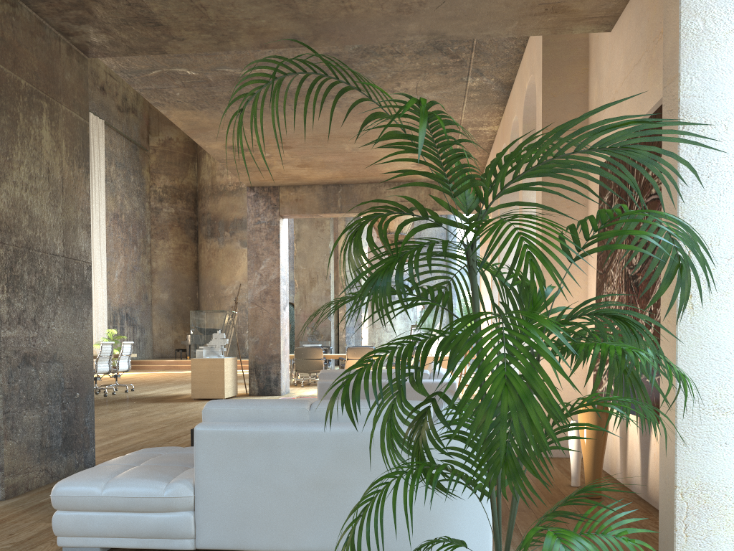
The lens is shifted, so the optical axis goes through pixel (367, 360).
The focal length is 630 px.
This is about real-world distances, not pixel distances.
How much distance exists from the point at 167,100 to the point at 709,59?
6.51 meters

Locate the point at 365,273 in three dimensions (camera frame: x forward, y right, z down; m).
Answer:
(1.85, -0.01, -0.25)

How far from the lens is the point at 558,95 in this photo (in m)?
5.29

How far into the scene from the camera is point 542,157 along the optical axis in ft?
5.75

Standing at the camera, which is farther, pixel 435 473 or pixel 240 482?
pixel 240 482

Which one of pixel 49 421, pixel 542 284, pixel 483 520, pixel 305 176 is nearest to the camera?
pixel 542 284

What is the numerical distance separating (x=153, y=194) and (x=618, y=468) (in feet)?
82.2

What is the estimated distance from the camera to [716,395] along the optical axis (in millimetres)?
2456

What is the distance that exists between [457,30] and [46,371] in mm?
3839

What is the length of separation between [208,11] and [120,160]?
21228mm

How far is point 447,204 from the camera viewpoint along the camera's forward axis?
1.86 metres

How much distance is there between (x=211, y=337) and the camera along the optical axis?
1691 inches

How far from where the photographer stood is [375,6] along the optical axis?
4252mm

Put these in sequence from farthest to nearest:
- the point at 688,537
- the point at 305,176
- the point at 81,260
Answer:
the point at 305,176 → the point at 81,260 → the point at 688,537

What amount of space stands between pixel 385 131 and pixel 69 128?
15.6 ft

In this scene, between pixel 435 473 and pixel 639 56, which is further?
pixel 639 56

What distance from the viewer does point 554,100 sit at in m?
5.29

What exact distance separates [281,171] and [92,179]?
1330cm

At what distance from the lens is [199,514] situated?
2893mm

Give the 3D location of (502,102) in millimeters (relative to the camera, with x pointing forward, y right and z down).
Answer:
(7567, 1632, -3094)

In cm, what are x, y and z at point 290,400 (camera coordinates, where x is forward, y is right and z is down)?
(302, -37, 19)

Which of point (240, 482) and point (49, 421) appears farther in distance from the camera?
point (49, 421)

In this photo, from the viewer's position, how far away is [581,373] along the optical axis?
5342 mm
